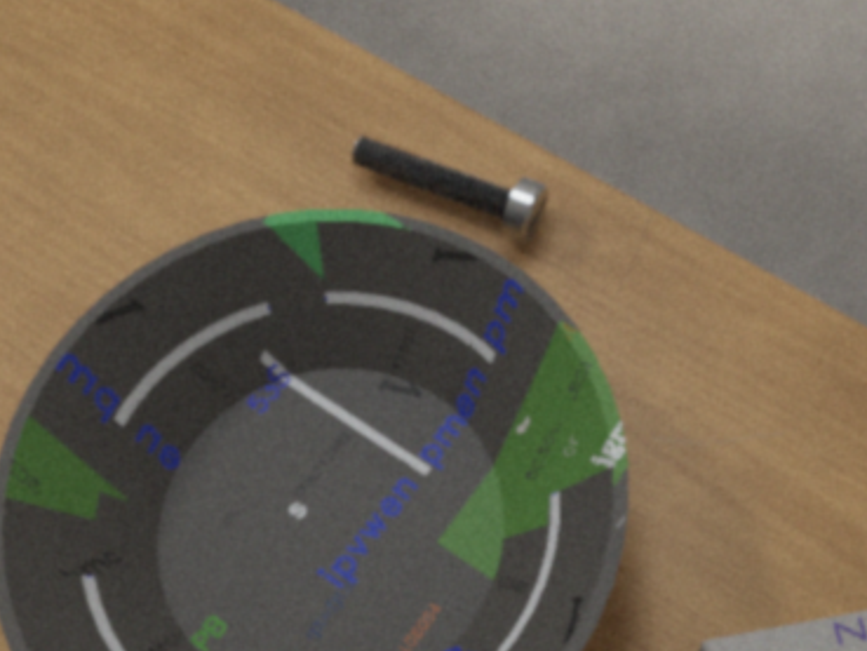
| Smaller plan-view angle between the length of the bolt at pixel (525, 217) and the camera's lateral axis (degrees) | 26 degrees |
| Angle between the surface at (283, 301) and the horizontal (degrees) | 50 degrees |
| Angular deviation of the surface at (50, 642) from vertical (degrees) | 39 degrees |
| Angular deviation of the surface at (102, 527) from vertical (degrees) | 40 degrees |
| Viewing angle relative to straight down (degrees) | 28 degrees |
